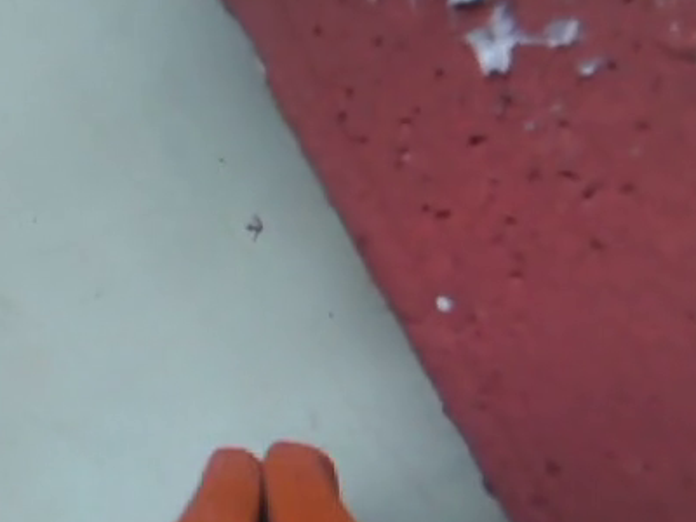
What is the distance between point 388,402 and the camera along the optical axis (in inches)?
6.50

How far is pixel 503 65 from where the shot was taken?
4.33 inches

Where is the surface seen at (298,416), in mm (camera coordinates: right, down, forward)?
(-10, 31, 167)

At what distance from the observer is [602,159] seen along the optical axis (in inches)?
4.37

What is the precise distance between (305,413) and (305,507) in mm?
71

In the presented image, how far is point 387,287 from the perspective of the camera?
0.117 m

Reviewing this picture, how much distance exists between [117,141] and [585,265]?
91mm

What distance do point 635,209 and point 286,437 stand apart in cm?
8.5

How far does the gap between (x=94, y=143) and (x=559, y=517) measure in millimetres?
105

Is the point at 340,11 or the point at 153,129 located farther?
the point at 153,129

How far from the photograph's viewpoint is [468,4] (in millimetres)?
109

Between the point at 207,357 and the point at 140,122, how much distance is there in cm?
4.7

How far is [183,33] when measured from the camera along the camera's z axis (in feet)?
0.513

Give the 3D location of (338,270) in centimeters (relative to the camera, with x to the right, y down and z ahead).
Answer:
(-0.2, 0.2, 16.2)

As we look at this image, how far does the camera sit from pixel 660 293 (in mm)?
113

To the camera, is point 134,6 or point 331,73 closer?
point 331,73

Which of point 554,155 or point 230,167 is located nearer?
point 554,155

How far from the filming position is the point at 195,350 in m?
0.166

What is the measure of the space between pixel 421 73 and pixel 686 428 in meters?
0.057

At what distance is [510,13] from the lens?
10.9 centimetres

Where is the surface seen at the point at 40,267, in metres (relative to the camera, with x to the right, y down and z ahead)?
(-0.061, 0.001, 0.166)
